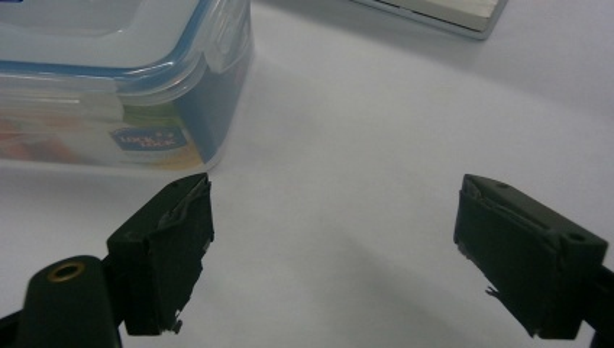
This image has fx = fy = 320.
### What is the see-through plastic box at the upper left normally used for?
Storing food

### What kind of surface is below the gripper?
A plain white surface

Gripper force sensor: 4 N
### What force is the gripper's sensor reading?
4 N

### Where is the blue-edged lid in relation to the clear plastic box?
The blue-edged lid is on top of the clear plastic box.

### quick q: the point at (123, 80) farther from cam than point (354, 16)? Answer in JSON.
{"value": false}

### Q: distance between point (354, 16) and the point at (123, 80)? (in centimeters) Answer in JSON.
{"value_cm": 18.2}

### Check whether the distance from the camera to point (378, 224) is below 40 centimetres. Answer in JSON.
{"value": true}

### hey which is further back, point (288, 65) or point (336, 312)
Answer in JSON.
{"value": "point (288, 65)"}

